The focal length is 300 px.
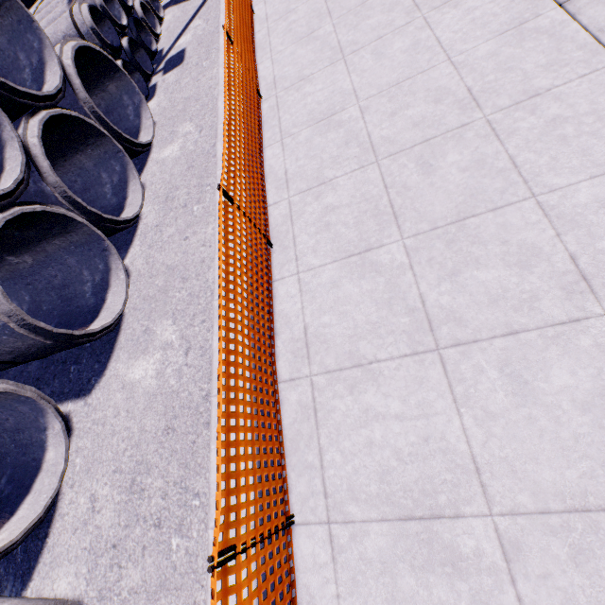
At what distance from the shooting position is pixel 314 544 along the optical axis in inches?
101

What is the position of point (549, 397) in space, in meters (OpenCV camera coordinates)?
(1.89, 0.73, 2.31)

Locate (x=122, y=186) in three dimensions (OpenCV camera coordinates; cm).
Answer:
(-369, -237, 619)

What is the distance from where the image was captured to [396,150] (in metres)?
3.80

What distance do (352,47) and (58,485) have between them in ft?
25.7

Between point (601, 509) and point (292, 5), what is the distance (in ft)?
29.7

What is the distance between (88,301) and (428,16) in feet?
23.4

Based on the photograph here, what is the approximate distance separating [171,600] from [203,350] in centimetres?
252

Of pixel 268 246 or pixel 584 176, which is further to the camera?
pixel 268 246

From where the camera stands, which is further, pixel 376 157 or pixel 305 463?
pixel 376 157

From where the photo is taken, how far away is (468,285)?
2.85 metres

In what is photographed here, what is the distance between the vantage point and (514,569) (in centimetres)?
204

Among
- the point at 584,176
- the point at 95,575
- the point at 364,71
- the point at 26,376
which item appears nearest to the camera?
the point at 584,176

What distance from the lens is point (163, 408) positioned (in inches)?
154

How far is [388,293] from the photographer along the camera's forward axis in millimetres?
3129

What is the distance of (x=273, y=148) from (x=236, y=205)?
2.06 m

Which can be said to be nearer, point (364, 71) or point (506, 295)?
point (506, 295)

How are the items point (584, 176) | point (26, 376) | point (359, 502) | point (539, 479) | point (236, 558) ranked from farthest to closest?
point (26, 376) → point (584, 176) → point (359, 502) → point (539, 479) → point (236, 558)

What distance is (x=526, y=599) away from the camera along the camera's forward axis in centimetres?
197

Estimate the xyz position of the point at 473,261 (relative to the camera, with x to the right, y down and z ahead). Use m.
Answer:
(1.64, -0.40, 2.92)

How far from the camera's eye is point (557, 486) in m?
2.11

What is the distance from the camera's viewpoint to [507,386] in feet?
8.00

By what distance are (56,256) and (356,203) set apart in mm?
5169
